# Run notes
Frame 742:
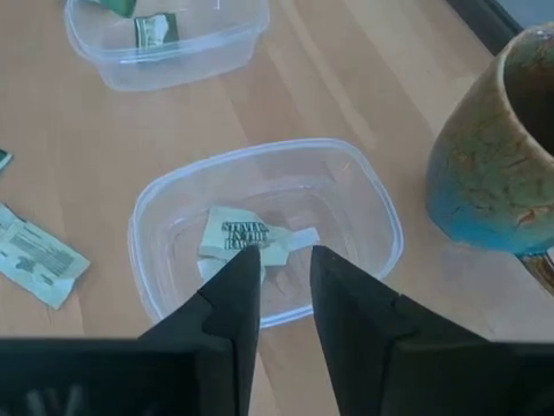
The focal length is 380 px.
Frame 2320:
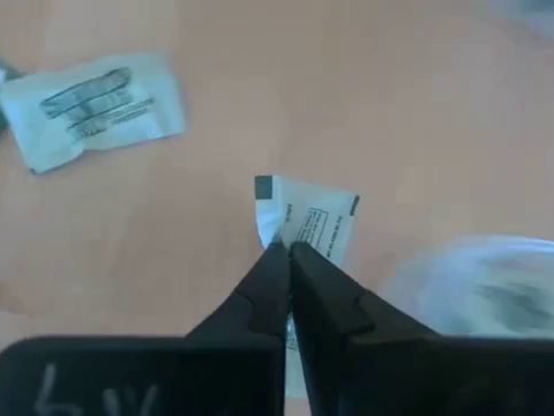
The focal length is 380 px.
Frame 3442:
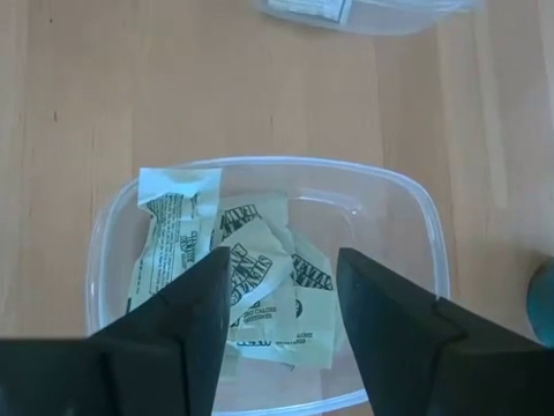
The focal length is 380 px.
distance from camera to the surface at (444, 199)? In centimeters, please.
23.7 centimetres.
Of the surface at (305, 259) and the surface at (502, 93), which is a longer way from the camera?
The surface at (502, 93).
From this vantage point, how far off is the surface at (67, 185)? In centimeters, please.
16.4 centimetres.
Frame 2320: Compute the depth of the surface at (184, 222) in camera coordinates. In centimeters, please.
14.1 centimetres.
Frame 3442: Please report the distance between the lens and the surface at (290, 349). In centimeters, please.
17.4 centimetres.
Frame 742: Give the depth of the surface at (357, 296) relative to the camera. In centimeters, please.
7.5 centimetres.
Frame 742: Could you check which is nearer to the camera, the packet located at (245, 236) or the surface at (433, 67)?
The packet located at (245, 236).
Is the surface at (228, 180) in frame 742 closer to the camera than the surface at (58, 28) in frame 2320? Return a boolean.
False
